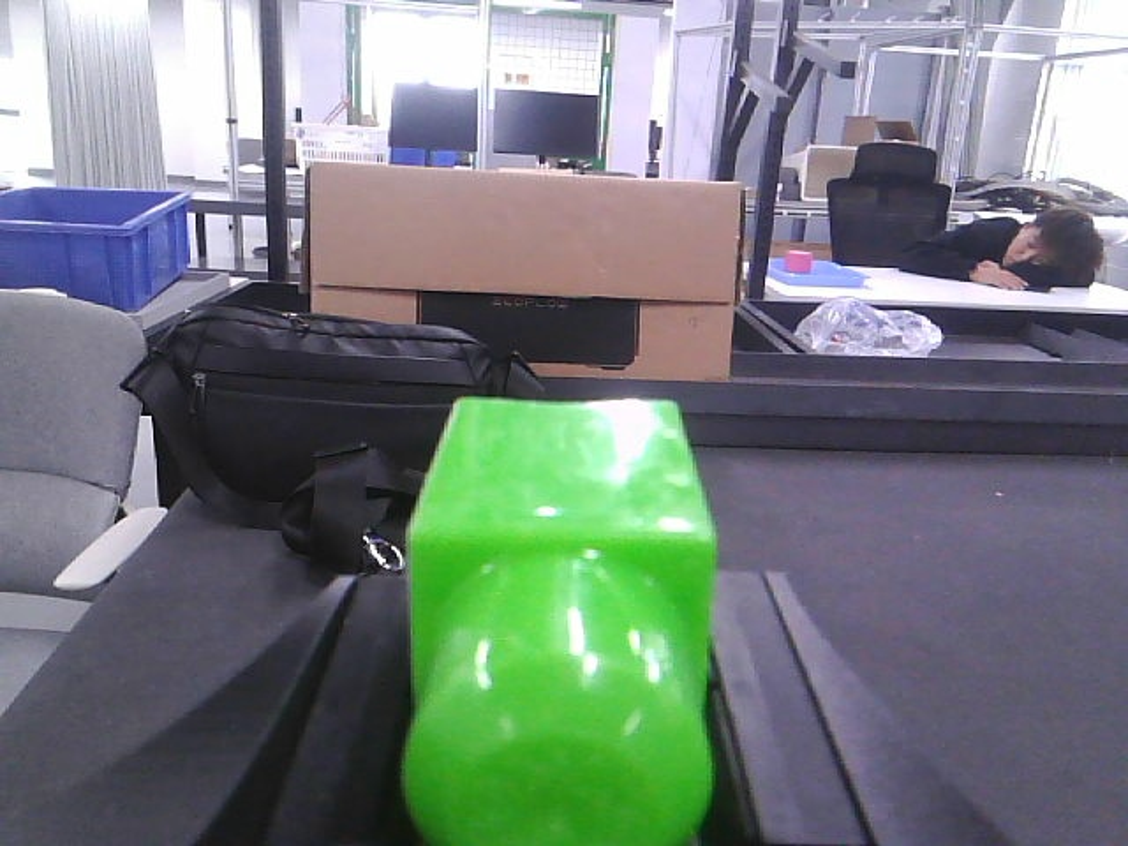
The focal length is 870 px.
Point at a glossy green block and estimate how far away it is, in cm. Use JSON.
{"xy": [564, 513], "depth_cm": 8.6}
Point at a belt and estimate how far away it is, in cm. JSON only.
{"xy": [325, 512], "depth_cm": 64.0}
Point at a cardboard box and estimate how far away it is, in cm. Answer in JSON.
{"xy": [520, 265], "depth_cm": 91.3}
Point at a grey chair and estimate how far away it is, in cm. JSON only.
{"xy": [62, 443], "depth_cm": 112.8}
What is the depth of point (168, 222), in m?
1.600
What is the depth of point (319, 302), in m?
0.916
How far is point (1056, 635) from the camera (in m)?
0.629
